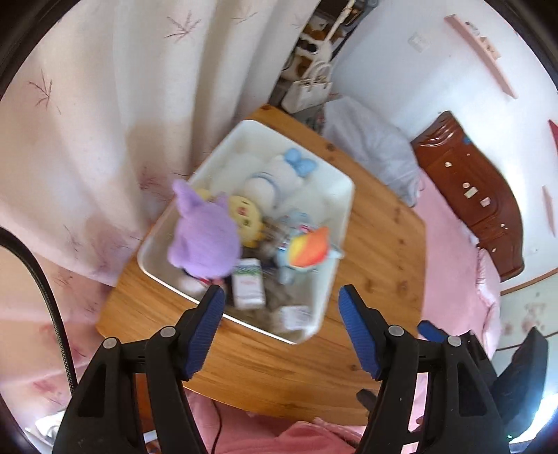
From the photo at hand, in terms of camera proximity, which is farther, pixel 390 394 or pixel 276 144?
pixel 276 144

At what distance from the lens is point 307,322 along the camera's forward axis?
25.1 centimetres

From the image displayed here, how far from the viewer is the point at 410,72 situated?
2.174 ft

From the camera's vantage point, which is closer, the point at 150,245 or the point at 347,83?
the point at 150,245

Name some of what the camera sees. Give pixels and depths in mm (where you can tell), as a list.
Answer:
- purple plush [203,237]: 213 mm
- pink bed [460,262]: 879 mm
- white bin [334,258]
- dark wooden headboard [470,195]
- wooden table [384,251]

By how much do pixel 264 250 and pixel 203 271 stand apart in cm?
10.2

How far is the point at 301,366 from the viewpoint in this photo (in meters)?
0.322

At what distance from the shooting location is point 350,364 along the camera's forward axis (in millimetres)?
355

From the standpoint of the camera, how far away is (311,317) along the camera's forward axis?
256 mm

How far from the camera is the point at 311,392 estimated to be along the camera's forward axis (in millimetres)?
308

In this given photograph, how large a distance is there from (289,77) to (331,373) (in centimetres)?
89.2

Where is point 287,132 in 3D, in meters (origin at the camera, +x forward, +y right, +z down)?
(0.510, 0.023, -0.259)

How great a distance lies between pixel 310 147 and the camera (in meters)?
0.521

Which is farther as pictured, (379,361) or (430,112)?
(430,112)

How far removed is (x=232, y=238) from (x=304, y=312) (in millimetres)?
126

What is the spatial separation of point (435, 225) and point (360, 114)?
639mm

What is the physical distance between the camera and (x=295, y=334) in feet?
0.870

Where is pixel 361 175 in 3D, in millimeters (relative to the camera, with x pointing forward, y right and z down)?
(563, 233, -165)
